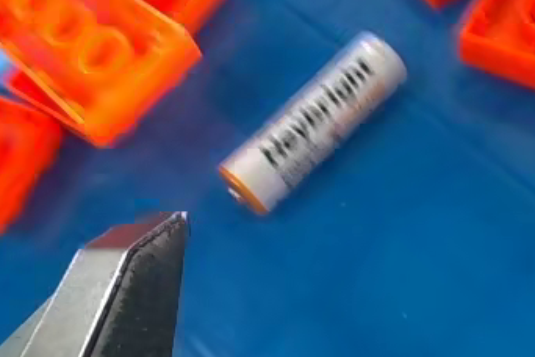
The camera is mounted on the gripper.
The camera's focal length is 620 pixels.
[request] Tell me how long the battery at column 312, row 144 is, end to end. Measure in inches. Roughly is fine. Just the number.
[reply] 2
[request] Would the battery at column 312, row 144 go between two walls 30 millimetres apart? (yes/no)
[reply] Yes
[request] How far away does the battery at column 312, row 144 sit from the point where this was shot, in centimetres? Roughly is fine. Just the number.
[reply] 14
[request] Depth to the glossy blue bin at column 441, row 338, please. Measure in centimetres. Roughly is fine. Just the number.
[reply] 12
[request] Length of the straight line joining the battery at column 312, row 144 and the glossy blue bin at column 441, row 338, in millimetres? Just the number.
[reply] 51
